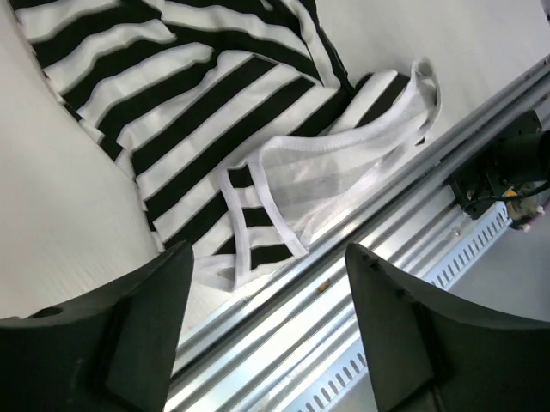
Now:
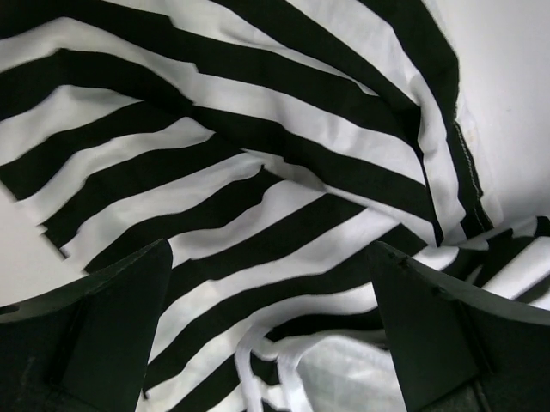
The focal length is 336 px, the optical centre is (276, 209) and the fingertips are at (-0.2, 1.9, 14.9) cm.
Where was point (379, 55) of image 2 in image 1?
out of view
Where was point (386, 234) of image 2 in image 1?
[295, 81]
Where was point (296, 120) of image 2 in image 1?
[228, 21]
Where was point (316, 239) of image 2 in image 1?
[254, 81]
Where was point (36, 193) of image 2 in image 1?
[58, 64]
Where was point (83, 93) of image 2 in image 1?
out of view
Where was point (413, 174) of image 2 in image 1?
[302, 51]
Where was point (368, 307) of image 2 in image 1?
[297, 125]
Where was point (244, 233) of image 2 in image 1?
[206, 87]
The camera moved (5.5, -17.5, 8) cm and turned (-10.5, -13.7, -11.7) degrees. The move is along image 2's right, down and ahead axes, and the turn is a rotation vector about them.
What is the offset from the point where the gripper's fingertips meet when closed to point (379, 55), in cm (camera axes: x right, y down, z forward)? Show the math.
Same point in image 1: out of view, so can't triangulate
Estimated depth ≈ 17.5 cm
Right of the camera = (x - centre x) · depth / focal length = (379 - 276) · 17.5 / 336 = 5.4 cm
Down from the camera = (y - centre y) · depth / focal length = (55 - 209) · 17.5 / 336 = -8.0 cm
From the fingertips = (right, down, depth) - fingertips = (5.4, -8.0, 17.5) - (-0.2, 1.9, 14.9) = (5.6, -9.9, 2.6) cm
Between the fingers? no
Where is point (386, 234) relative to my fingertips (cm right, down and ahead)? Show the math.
Same point in image 1: (295, 81)
Lens distortion: small
Corrected for the turn = (295, 81) rotated by (10.5, 13.7, 11.7) degrees = (421, 11)
Shift in y = 11 - 234 = -223 px
Pixels from centre = 11 - 209 = -198 px
Depth = (focal length · move down - pixels from centre · move ahead) / shift = (336 · (-17.5) - (-198) · 8) / (-223) = (-5880 - (-1584)) / (-223) = -4296 / (-223) = 19.3 cm
Right of the camera = (x - centre x) · depth / focal length = (386 - 276) · 19.3 / 336 = 6.3 cm
Down from the camera = (y - centre y) · depth / focal length = (234 - 209) · 19.3 / 336 = 1.4 cm
From the fingertips = (right, down, depth) - fingertips = (6.3, 1.4, 19.3) - (-0.2, 1.9, 14.9) = (6.5, -0.5, 4.4) cm
Between the fingers? no
